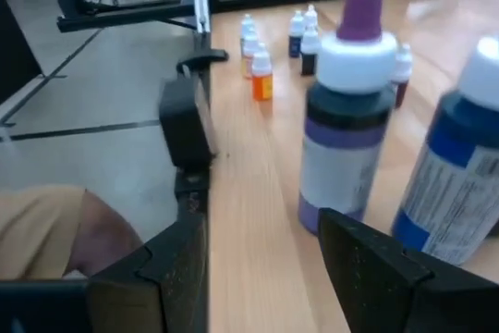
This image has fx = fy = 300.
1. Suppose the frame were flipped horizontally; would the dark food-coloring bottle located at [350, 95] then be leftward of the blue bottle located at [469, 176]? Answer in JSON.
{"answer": "no"}
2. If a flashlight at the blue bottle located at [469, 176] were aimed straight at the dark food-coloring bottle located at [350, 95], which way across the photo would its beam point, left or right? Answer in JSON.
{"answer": "left"}
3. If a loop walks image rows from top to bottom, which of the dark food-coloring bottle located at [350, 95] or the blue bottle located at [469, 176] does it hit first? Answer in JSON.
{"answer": "the dark food-coloring bottle"}
